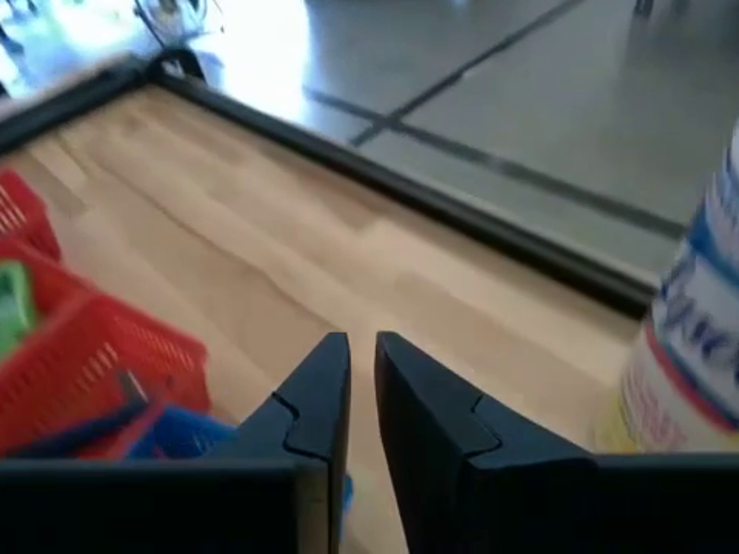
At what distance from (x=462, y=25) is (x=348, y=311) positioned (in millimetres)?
2714

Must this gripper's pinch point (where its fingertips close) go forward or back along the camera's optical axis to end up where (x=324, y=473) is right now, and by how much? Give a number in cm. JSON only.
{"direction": "back", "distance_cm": 5.6}

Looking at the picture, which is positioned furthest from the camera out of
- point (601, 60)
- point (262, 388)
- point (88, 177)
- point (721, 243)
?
point (601, 60)

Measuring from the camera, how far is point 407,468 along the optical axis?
0.274 ft

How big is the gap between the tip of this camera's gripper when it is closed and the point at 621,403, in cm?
18.6

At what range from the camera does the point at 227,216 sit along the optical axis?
448mm

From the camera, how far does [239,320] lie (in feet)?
1.198

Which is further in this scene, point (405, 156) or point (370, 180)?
point (405, 156)

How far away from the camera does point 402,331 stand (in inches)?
13.71

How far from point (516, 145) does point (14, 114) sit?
5.476ft

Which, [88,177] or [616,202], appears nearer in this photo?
[88,177]

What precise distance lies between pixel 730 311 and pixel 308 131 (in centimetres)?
41.7

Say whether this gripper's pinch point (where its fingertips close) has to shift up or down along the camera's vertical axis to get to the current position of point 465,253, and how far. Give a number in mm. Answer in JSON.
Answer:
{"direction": "up", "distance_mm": 37}

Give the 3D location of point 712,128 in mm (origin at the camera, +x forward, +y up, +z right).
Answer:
(1882, 528, 1211)

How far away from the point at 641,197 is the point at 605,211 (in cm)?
13.5

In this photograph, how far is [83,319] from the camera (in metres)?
0.315

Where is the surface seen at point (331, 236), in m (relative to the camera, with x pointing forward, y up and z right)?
(0.419, 0.034, -0.033)

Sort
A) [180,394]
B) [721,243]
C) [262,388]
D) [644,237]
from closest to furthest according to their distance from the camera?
[721,243]
[180,394]
[262,388]
[644,237]

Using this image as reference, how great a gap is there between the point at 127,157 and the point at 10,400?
0.328m

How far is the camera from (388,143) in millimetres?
1972

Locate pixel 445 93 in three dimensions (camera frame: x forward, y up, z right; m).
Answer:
(2.185, 0.791, 0.322)

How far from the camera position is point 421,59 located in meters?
2.458

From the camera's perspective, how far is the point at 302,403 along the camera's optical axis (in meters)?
0.071

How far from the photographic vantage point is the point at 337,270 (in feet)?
1.287

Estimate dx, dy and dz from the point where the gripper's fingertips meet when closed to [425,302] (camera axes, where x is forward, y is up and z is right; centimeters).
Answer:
(25.4, 0.0, 3.9)

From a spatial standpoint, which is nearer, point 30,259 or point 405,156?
point 30,259

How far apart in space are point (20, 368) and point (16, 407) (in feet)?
0.085
